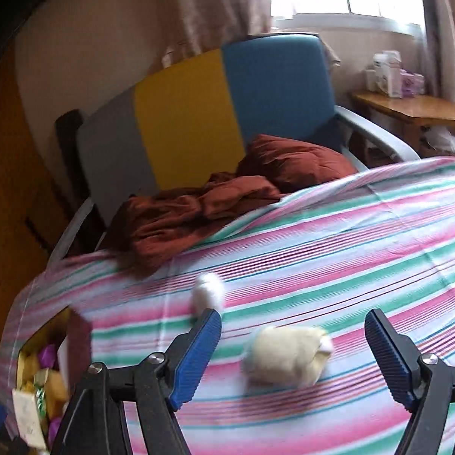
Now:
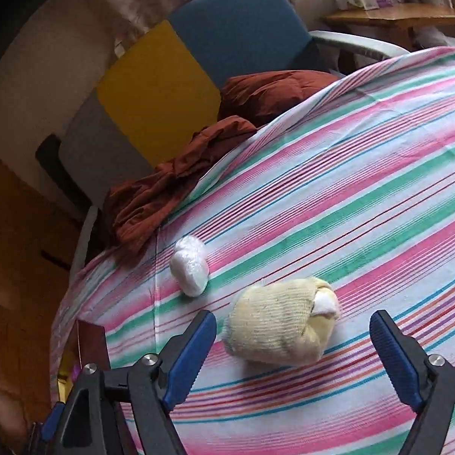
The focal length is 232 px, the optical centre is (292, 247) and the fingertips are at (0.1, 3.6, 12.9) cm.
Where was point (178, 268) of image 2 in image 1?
[201, 298]
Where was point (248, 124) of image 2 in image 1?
[275, 191]
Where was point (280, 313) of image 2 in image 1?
[295, 347]
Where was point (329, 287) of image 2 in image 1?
[328, 336]
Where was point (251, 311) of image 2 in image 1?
[272, 342]
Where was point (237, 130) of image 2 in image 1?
[266, 194]
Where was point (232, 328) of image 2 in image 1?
[254, 353]
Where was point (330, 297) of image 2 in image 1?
[329, 342]
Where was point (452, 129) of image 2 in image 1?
[432, 237]
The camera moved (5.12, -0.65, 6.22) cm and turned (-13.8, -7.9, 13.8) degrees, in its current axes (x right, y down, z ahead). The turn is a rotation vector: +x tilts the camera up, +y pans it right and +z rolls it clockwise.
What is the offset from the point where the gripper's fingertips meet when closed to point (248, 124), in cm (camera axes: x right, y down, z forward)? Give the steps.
In image 1: (275, 191)
Lens distortion: too large to triangulate
Depth by eye ≈ 27.9 cm
Right of the camera ≈ -5.9 cm
Down from the camera ≈ -16.7 cm
From the fingertips = (right, down, depth) − fingertips = (-5.9, -16.7, 27.9) − (0.1, 3.6, 12.9) = (-6.0, -20.3, 15.0) cm
Between the fingers? no
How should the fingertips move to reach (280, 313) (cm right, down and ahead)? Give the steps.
In image 1: (295, 347)
Lens distortion: small
Corrected for the turn = (295, 347) rotated by (13.8, 7.9, -13.8) degrees = (342, 280)
Parallax in x = 342 − 280 = 62 px
Pixels from centre = 342 − 292 = 50 px
Depth = (focal length × move right − pixels from centre × move ahead) ÷ parallax = (232 × 5.12 − 50 × 6.22) ÷ 62 = (1187.84 − 311) ÷ 62 = 876.84 ÷ 62 = 14.1 cm
Right of the camera ≈ -0.7 cm
Down from the camera ≈ 4.2 cm
From the fingertips = (right, down, depth) − fingertips = (-0.7, 4.2, 14.1) − (0.1, 3.6, 12.9) = (-0.8, 0.6, 1.2) cm
Between the fingers? maybe
